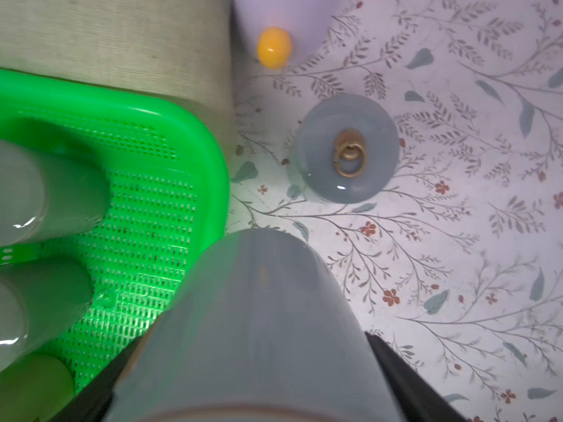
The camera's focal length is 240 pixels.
If this photo were printed on thin paper and viewed from the back against a light, which side would the grey canister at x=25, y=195 be on, right or left? Right.
Moving the grey canister away from the photo's centre by pulling: which side is the puller on, left or right? Left.
If you push the green basket at x=156, y=151 toward the centre of the photo, on which side of it are you, right or left? Left.
If this photo were printed on thin paper and viewed from the front, which side would the green basket at x=156, y=151 be on, left or right? Left.
